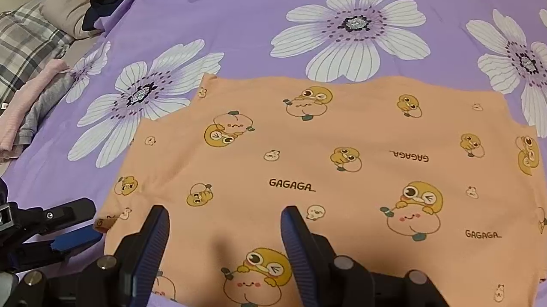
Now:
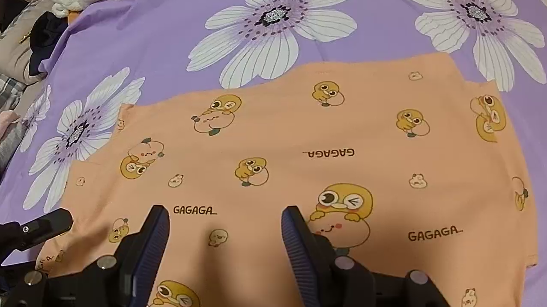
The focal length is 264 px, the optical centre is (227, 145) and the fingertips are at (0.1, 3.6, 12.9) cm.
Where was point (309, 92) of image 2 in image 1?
[395, 101]
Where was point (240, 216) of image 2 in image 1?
[336, 196]
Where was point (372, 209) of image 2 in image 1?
[441, 207]
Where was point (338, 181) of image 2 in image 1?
[418, 180]
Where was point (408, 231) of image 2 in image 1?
[465, 229]
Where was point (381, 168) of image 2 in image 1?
[447, 176]
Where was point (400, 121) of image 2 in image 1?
[463, 142]
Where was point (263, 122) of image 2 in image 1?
[354, 118]
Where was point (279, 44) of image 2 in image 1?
[361, 51]
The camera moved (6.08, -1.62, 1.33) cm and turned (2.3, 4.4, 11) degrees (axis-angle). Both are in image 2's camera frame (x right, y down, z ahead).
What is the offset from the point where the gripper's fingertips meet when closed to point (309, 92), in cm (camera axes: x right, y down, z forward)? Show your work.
Same point in image 1: (395, 101)
Lens distortion: too large to triangulate
Depth ≈ 20.1 cm
Right of the camera ≈ 6.6 cm
Down from the camera ≈ -4.2 cm
Offset = (right, down, depth) - fingertips = (6.6, -4.2, 20.1) - (0.1, 3.6, 12.9) = (6.5, -7.8, 7.2) cm
If I closed now, would that point be between the fingertips? no
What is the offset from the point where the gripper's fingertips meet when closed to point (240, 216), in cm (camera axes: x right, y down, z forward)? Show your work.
Same point in image 1: (336, 196)
Lens distortion: too large to triangulate
Depth ≈ 16.0 cm
Right of the camera = (x - centre x) * depth / focal length = (240 - 227) * 16.0 / 264 = 0.8 cm
Down from the camera = (y - centre y) * depth / focal length = (216 - 145) * 16.0 / 264 = 4.3 cm
Offset = (right, down, depth) - fingertips = (0.8, 4.3, 16.0) - (0.1, 3.6, 12.9) = (0.7, 0.7, 3.1) cm
If I closed now, would that point be between the fingertips? no
